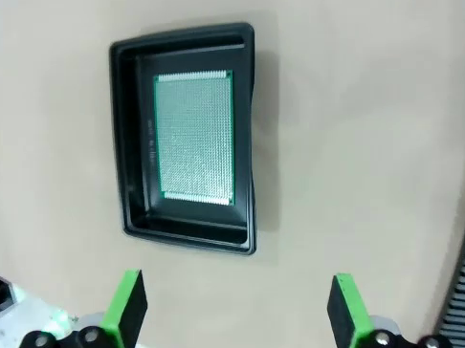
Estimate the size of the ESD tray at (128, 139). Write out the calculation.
Real size ≈ 18.9 cm
Edge pixels: (182, 29), (183, 244)
Size in the image = √((183 − 182)² + (244 − 29)²) = 215 px
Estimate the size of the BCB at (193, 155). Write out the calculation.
Real size ≈ 12.1 cm
Edge pixels: (193, 72), (193, 201)
Size in the image = 201 − 72 = 129 px
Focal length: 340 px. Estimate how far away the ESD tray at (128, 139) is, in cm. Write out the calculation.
Distance from the camera = focal length × real size / size in the image = 340 × 18.9 / 215 = 29.9 cm
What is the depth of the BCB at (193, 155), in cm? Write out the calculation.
Distance from the camera = focal length × real size / size in the image = 340 × 12.1 / 129 = 31.9 cm
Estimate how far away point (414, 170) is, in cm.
24.5
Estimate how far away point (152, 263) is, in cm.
37.0
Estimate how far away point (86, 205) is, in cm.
39.0
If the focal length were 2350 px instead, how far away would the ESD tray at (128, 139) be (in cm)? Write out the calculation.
Distance from the camera = focal length × real size / size in the image = 2350 × 18.9 / 215 = 206.6 cm
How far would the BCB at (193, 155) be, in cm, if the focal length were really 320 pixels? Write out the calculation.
Distance from the camera = focal length × real size / size in the image = 320 × 12.1 / 129 = 30.0 cm
